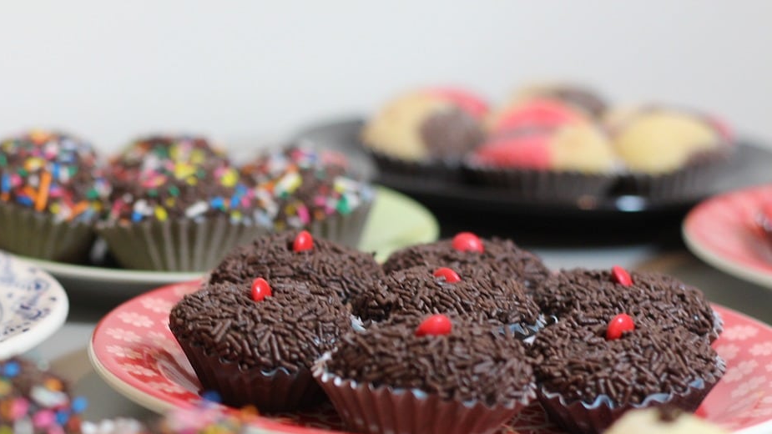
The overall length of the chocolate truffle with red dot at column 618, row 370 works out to 0.039 m.
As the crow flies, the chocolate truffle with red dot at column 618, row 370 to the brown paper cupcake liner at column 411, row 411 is 0.045 m.
